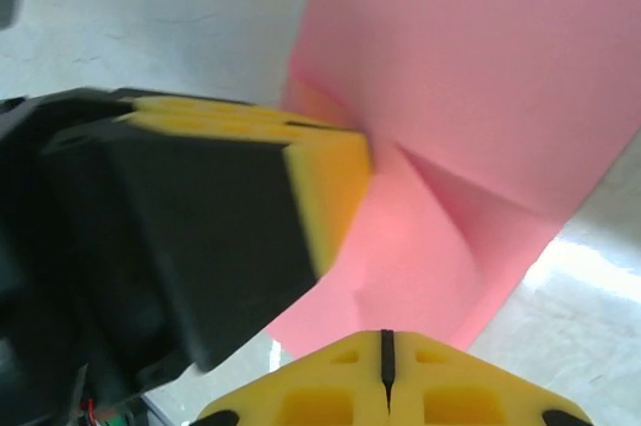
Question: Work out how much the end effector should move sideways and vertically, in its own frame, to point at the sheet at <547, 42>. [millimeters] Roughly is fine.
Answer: Right 34 mm, up 53 mm

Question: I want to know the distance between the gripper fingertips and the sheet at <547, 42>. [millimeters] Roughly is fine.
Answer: About 74 mm

